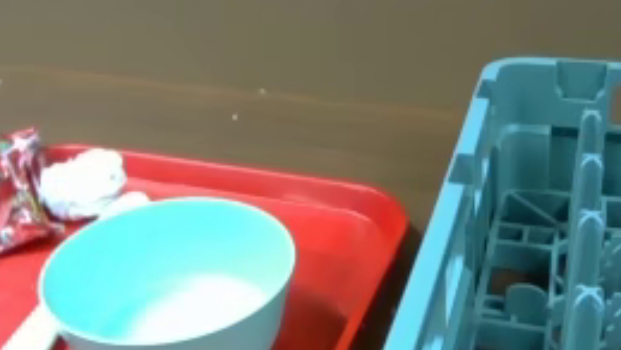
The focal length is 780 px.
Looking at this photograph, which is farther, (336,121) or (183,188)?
(336,121)

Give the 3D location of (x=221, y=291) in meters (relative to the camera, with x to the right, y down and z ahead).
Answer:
(-0.046, 0.062, 0.425)

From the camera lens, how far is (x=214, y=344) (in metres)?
0.335

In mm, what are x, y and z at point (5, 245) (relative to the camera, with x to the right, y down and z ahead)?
(-177, 41, 472)

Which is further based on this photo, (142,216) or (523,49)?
(523,49)

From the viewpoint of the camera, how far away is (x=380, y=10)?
62.2cm

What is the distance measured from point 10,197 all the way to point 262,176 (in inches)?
6.27

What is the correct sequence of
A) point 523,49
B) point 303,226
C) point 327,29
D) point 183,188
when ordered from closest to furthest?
point 303,226, point 183,188, point 523,49, point 327,29

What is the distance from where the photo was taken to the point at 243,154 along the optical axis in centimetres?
58.7

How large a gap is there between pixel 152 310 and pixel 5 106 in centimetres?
36.1

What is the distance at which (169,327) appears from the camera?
1.341 ft

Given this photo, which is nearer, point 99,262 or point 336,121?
point 99,262

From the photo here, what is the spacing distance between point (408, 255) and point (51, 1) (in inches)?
18.15

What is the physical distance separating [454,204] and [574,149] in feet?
0.580

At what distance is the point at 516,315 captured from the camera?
372 millimetres

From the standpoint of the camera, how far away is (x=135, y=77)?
29.23 inches

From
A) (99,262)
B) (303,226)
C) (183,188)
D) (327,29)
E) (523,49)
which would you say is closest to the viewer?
(99,262)

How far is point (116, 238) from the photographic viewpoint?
16.29 inches

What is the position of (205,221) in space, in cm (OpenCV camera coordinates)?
(-5.6, 2.5, 42.5)

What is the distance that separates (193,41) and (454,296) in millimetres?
449

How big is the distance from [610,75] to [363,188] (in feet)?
0.539

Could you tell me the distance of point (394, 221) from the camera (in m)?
0.470

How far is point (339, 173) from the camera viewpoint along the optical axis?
1.807 ft
